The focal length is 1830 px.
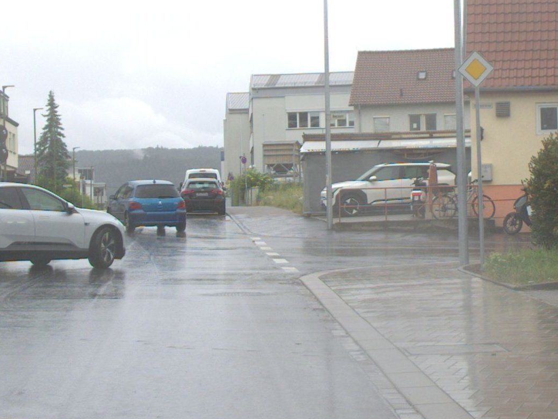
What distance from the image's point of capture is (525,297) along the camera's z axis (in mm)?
23966

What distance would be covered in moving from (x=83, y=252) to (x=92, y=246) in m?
0.26

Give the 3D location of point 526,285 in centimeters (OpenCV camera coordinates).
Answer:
(318, 97, 2361)

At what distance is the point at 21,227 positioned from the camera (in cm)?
3128

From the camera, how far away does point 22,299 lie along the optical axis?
3138 cm

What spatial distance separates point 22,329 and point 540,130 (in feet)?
71.2

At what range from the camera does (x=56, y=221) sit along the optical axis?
31837mm

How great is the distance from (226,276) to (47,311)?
3907cm

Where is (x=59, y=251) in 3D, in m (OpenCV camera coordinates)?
(-3.85, 0.74, 31.99)

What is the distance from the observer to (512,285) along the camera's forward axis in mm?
24024

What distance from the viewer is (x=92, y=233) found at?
1277 inches

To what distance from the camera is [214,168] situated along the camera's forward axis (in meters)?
77.1

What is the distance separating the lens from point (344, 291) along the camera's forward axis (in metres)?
24.8

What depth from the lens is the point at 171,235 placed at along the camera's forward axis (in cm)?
5221

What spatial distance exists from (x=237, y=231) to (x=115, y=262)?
37676 millimetres

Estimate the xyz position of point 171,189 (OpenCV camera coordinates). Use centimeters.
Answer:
(-309, -56, 5229)
